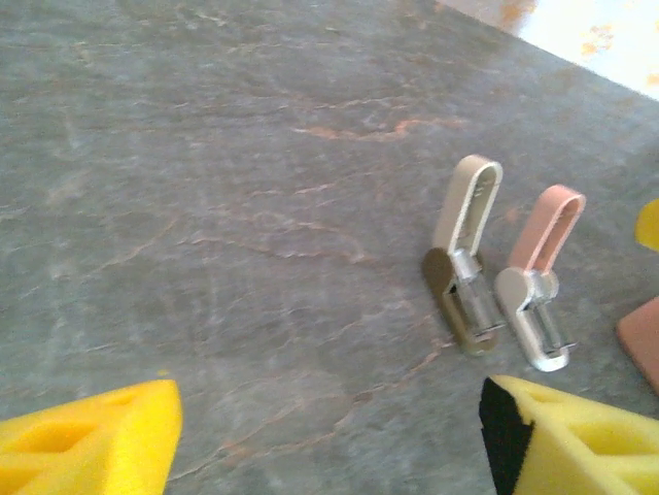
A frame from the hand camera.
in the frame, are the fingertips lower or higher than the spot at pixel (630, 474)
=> In the frame, the fingertips appear higher than the spot at pixel (630, 474).
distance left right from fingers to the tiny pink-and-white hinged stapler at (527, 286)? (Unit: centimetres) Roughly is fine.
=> It comes to 12 cm to the right.
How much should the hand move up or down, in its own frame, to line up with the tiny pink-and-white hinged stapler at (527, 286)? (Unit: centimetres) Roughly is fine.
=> Move the gripper 6 cm down.
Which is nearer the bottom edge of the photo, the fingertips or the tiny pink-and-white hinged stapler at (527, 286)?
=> The fingertips are nearer the bottom of the photo than the tiny pink-and-white hinged stapler at (527, 286).
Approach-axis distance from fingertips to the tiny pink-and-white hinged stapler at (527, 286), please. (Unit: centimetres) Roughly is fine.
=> 15 cm or so.
